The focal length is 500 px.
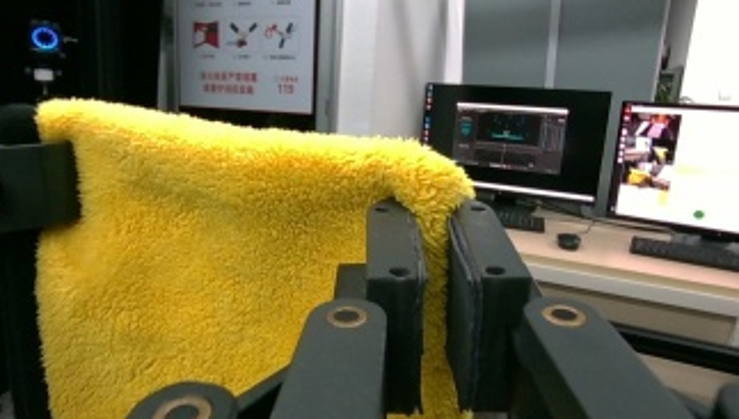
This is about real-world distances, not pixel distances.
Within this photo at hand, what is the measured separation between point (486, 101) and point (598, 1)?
0.505m

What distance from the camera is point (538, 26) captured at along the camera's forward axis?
1741 mm

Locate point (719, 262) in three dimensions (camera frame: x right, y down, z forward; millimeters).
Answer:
(881, 132, 1219)

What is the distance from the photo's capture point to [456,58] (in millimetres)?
1929

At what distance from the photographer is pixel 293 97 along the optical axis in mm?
1457

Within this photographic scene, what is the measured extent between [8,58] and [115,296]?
1.494 metres

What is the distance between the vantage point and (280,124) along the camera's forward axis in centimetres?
149.4

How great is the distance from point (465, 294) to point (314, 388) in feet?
0.120

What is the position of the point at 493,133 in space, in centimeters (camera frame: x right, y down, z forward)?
(41.6, -25.5, 166.0)

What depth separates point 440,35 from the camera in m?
1.823

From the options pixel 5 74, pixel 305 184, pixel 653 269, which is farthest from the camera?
pixel 5 74

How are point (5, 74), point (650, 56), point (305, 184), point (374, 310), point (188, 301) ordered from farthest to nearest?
point (650, 56)
point (5, 74)
point (188, 301)
point (305, 184)
point (374, 310)

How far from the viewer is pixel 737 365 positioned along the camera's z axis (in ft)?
2.691

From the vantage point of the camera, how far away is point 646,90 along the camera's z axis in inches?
63.45

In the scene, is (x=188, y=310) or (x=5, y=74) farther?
(x=5, y=74)

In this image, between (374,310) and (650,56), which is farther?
(650,56)

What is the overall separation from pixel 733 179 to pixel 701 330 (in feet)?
1.525

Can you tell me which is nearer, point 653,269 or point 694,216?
point 653,269

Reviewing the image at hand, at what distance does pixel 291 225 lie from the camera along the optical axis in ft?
0.428

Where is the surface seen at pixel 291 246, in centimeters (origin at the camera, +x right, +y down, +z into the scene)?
(-2.1, 1.0, 13.2)

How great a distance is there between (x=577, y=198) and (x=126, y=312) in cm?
159.5

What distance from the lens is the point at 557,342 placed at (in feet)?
0.213

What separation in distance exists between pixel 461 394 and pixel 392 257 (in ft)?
0.090
